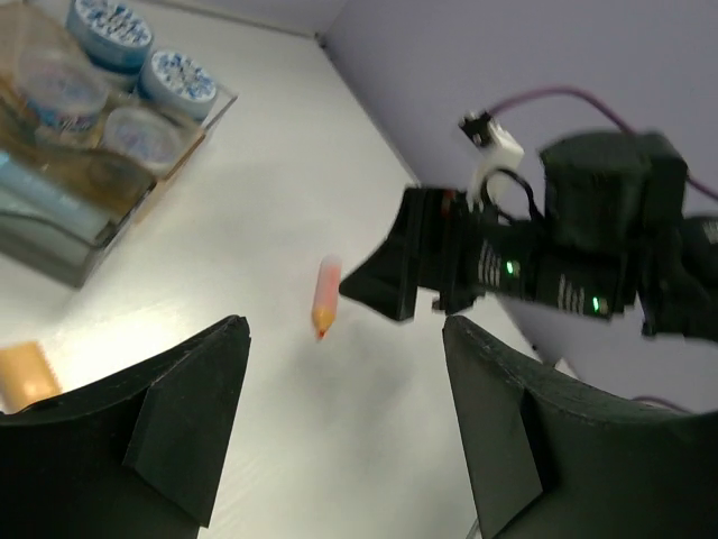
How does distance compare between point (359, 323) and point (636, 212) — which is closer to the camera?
point (636, 212)

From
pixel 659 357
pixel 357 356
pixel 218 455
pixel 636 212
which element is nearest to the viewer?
pixel 218 455

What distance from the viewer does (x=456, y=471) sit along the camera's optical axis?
1.492 feet

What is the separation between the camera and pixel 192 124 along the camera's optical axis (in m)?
0.38

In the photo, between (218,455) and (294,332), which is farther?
(294,332)

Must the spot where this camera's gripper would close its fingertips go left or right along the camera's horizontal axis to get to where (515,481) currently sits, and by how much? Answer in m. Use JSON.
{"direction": "right", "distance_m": 0.034}

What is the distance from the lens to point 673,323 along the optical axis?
0.26 metres

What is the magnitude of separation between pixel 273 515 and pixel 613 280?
0.28 metres

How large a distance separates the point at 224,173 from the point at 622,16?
54.9 centimetres

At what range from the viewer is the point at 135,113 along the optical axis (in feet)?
1.17

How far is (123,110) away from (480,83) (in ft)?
1.78

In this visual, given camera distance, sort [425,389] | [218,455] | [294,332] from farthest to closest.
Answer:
[425,389]
[294,332]
[218,455]

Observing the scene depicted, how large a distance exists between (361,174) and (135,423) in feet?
1.94

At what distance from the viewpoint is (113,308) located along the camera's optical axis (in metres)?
0.32

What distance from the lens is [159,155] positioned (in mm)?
351

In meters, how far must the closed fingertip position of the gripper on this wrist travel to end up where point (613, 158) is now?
0.18

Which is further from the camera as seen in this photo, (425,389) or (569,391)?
(425,389)

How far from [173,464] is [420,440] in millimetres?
390

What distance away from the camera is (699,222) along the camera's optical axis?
279 millimetres

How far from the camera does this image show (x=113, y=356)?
0.31m

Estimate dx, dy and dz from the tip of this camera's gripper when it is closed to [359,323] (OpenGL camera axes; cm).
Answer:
(0.3, -3.6, -33.0)

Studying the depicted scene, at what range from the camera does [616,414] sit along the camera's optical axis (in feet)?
0.20

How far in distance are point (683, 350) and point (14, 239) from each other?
31.26 inches

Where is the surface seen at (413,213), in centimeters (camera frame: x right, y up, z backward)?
(3.6, 4.3, -30.8)

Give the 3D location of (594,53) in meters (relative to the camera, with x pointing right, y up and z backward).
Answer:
(0.320, 0.306, -0.599)

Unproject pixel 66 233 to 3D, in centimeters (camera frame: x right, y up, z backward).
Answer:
(-18.3, 2.7, -26.9)

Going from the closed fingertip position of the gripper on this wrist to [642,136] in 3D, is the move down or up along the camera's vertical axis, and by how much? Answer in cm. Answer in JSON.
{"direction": "up", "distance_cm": 9.5}
